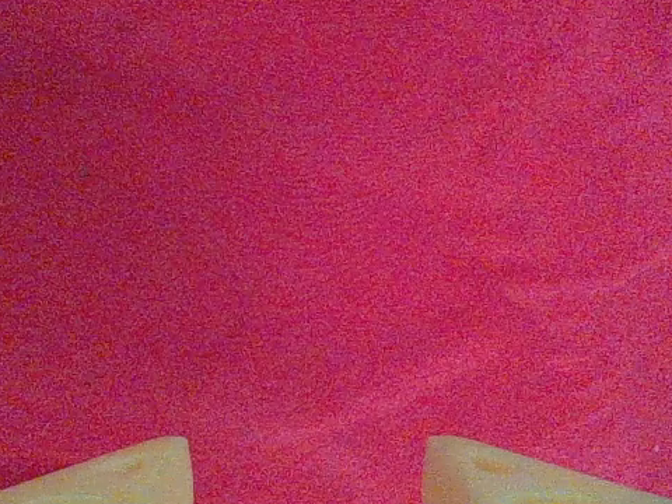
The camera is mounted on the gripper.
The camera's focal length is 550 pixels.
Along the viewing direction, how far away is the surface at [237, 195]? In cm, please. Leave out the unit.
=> 13.8
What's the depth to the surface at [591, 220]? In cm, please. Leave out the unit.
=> 19.0
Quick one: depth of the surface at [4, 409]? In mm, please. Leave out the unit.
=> 129
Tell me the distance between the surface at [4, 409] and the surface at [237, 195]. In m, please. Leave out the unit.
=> 0.078
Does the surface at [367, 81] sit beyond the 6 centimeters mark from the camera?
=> Yes.
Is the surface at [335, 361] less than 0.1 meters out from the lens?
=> No.
